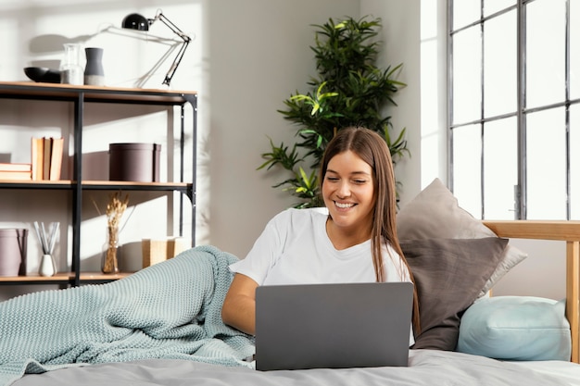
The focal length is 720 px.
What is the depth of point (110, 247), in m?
4.105
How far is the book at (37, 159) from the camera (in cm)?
391.6
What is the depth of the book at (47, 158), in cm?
395.1
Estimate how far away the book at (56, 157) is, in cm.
394.7
